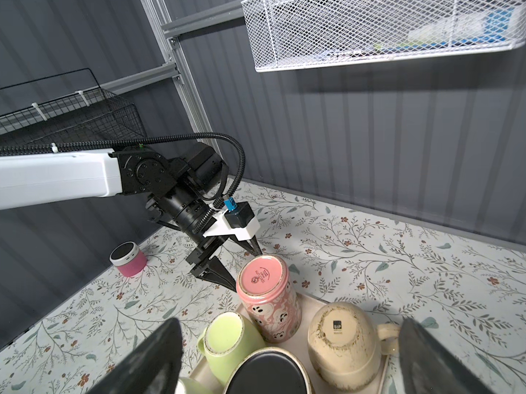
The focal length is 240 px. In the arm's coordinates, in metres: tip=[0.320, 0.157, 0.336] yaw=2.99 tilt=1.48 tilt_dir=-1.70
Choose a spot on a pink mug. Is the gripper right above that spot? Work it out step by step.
Pink mug: at (267, 296)
Going straight down, the gripper lands: below the image
Offset right in the image ≈ -0.074 m
Offset up in the image ≈ 0.170 m
Image right, in the arm's axes = (cos(yaw), sin(yaw)) = (cos(2.99), sin(2.99)) = (-0.989, 0.151)
Image up, in the arm's axes = (-sin(yaw), cos(yaw)) = (-0.151, -0.989)
Move = offset right × image right + offset up × image up = -0.074 × (-0.989, 0.151) + 0.170 × (-0.151, -0.989) = (0.048, -0.179) m
Target = tip + move = (0.320, 0.157) + (0.048, -0.179) = (0.368, -0.022) m
Length of the move = √(0.048² + (-0.179)²) = 0.185 m
Lined up (within 0.02 m)? 0.185 ≥ 0.02, so no
